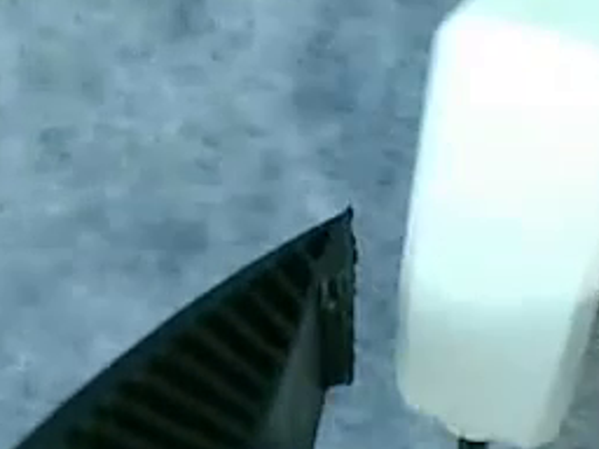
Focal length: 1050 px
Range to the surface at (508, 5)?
10.2 cm
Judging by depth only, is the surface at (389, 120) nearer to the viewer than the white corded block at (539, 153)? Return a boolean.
false
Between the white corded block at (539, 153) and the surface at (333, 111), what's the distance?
3.0 cm
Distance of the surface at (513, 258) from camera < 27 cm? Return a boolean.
true
